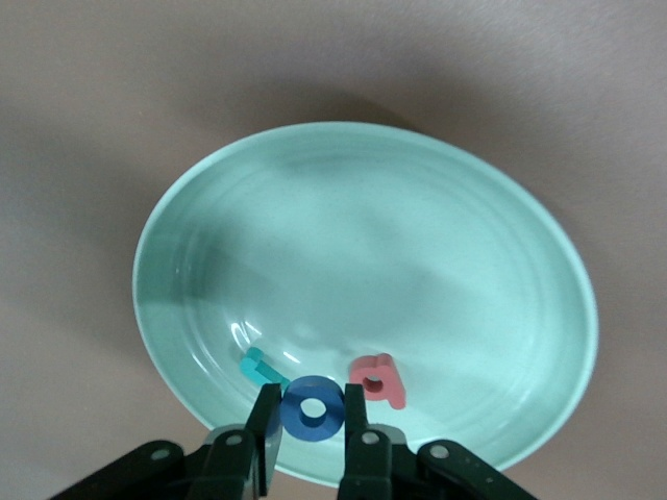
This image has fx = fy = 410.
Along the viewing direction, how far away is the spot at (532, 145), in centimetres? The spot at (532, 145) sits 14.7 centimetres from the camera.
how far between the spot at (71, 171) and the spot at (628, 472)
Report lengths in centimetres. The distance from the spot at (71, 171) to the spot at (628, 472) is 32.3 centimetres.
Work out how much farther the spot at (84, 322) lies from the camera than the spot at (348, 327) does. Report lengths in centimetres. From the camera, the spot at (84, 322) is more distant than the spot at (348, 327) by 3.7 centimetres.
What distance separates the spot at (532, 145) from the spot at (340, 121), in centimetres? Measured in 3D, the distance from the spot at (532, 145) to the spot at (340, 121) is 7.2 centimetres.
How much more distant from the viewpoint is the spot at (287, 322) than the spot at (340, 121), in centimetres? Subtracting the depth of the spot at (340, 121) from that of the spot at (287, 322) gives 4.6 centimetres.
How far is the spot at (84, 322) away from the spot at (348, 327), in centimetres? Going straight from the spot at (84, 322) to the spot at (348, 327) covers 15.8 centimetres.
